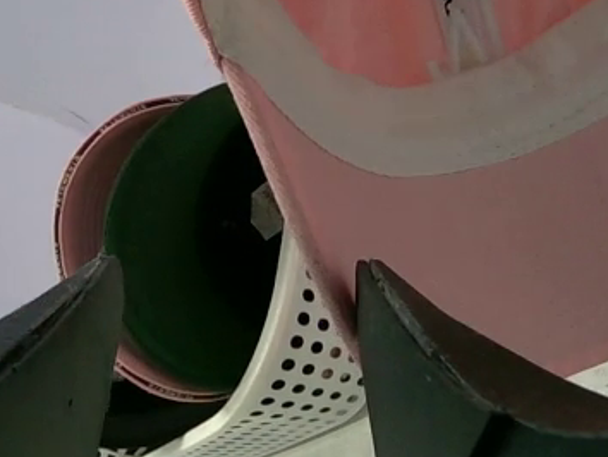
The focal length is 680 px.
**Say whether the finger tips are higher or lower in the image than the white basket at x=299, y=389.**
The finger tips are higher in the image.

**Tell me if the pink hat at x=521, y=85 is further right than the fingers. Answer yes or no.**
yes

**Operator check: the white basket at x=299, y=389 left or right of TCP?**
Looks like right.

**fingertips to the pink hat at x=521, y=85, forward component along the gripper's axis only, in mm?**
Approx. 61 millimetres.

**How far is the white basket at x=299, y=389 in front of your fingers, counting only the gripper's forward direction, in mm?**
Close to 56 millimetres.

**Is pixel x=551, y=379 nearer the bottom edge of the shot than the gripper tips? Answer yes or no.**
Yes.

